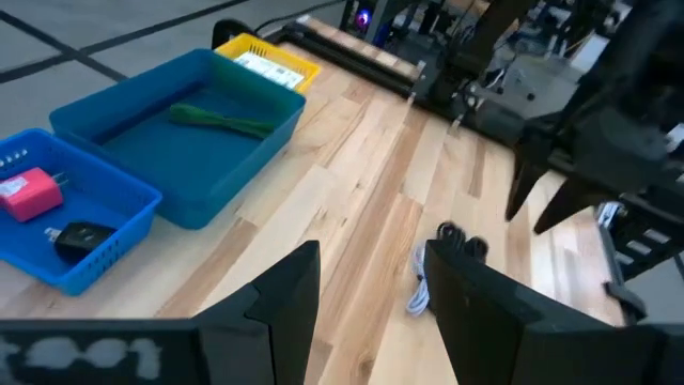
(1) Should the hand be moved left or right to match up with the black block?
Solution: It's left for the black block.
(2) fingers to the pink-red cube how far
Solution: 36.4 cm, roughly.
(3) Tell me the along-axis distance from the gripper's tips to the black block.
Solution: Approx. 17.5 cm.
